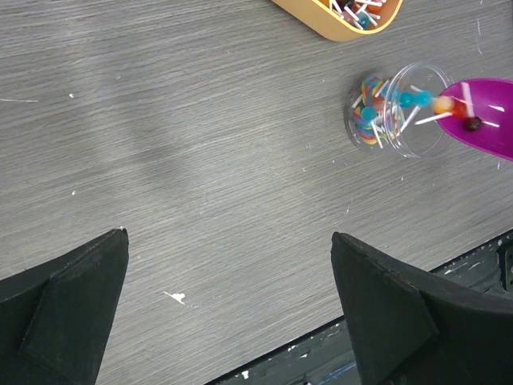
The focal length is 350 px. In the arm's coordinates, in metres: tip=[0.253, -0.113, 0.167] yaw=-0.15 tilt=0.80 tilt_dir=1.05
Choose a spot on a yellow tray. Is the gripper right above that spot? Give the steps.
Yellow tray: pixel (328, 28)
Spot straight below the gripper: (166, 192)
Offset right in the picture ~ 0.132 m
Offset up in the picture ~ 0.136 m
Picture right, in the arm's axes = (cos(yaw), sin(yaw)) = (cos(-0.15), sin(-0.15)) = (0.989, -0.149)
Picture up, in the arm's axes = (-sin(yaw), cos(yaw)) = (0.149, 0.989)
Move = offset right * picture right + offset up * picture up = 0.132 * (0.989, -0.149) + 0.136 * (0.149, 0.989) = (0.151, 0.115) m
New position = tip + move = (0.253, -0.113) + (0.151, 0.115) = (0.404, 0.002) m
Length of the move = sqrt(0.151**2 + 0.115**2) = 0.190 m
Lined up (within 0.02 m)? 0.190 >= 0.02, so no
